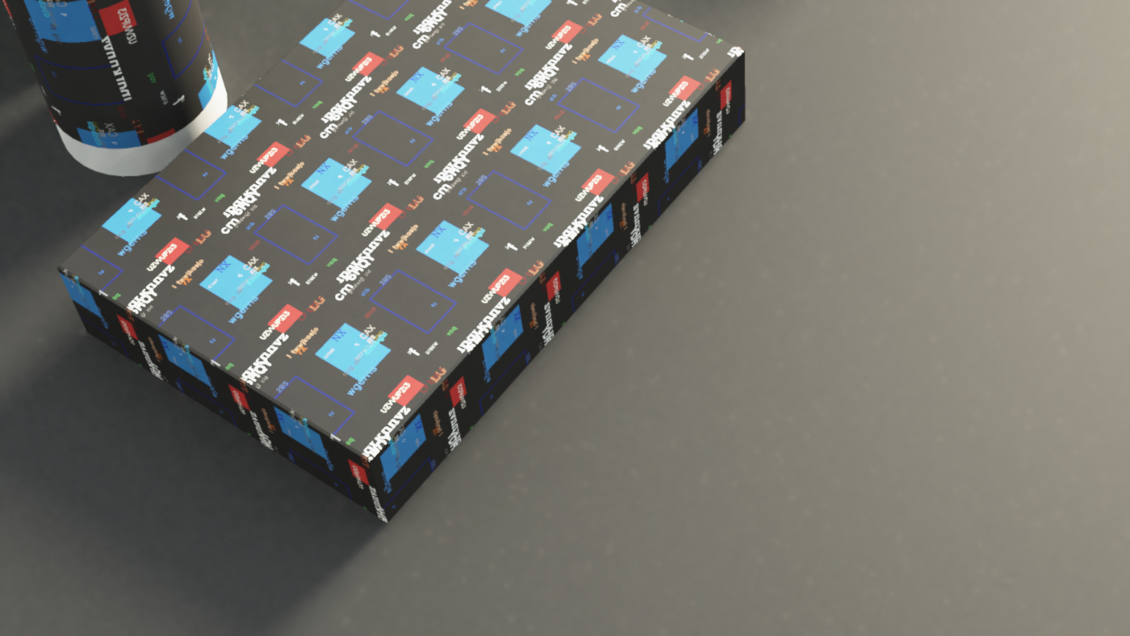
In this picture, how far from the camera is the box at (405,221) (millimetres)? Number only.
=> 641
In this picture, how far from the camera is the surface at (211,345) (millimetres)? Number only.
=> 617
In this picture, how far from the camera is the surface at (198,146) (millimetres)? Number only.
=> 669
